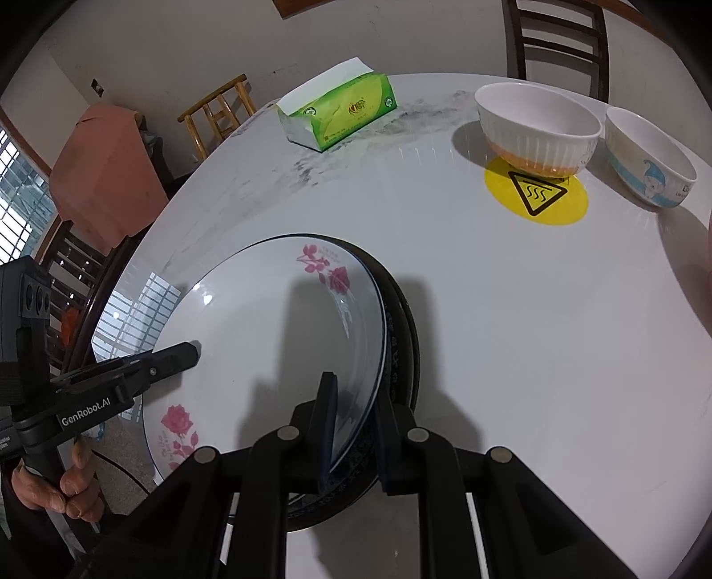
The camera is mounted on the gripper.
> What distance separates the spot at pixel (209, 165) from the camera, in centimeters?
Looks like 44.5 cm.
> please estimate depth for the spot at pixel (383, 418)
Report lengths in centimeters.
Estimated at 8.6 cm.
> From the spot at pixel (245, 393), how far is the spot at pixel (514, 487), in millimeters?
About 149 mm apart.
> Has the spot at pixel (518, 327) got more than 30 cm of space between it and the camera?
No.
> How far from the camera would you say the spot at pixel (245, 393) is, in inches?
6.0 in from the camera.
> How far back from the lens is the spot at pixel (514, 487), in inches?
About 2.0 in.
